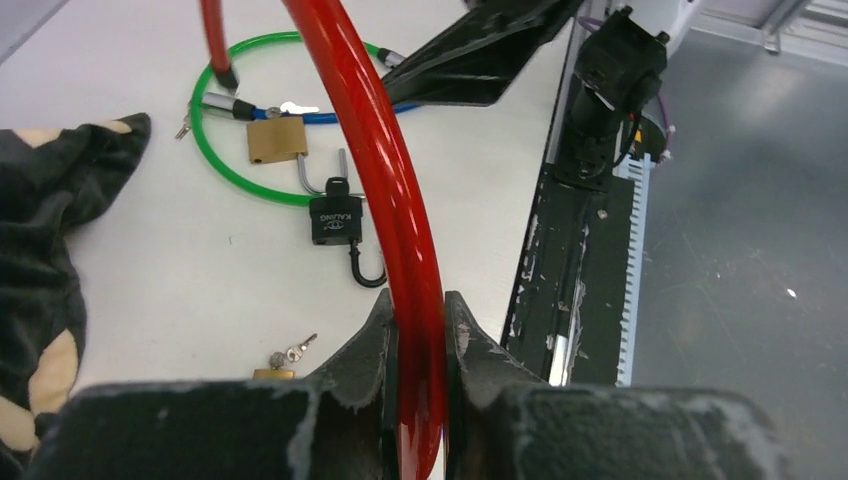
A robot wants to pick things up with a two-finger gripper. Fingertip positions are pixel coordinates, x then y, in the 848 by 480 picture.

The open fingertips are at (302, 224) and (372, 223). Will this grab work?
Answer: Yes

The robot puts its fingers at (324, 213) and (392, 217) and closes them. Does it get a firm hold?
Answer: No

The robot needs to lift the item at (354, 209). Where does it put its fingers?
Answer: [[303, 233], [372, 228]]

